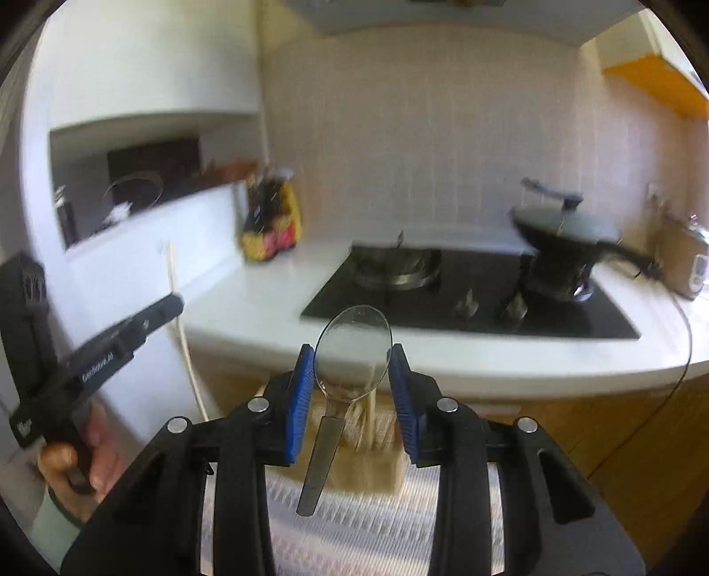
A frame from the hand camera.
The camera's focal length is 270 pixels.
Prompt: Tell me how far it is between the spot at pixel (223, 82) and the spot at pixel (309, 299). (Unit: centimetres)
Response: Somewhere around 72 cm.

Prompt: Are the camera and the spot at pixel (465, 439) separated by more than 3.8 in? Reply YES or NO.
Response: NO

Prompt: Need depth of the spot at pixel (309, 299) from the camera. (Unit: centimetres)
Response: Approximately 59 cm.

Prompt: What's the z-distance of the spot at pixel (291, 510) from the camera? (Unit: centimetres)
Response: 28 cm.

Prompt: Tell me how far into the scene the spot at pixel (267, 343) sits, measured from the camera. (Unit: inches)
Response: I'd estimate 18 in.

